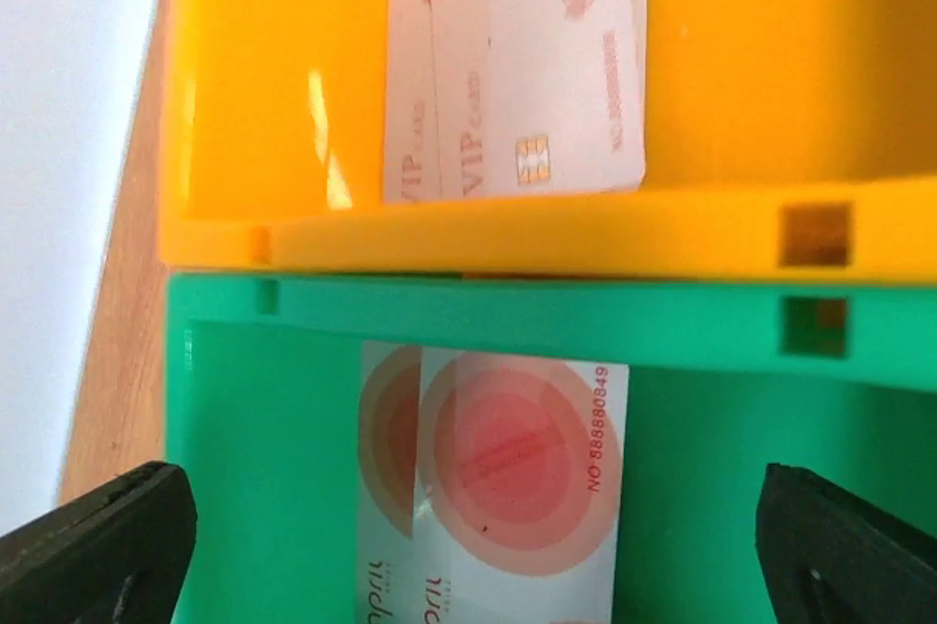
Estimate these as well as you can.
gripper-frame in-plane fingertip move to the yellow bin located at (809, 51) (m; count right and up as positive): [0.071, 0.061]
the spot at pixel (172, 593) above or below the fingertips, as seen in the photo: below
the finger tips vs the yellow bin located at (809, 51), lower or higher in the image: lower
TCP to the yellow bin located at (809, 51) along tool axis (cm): 6.8
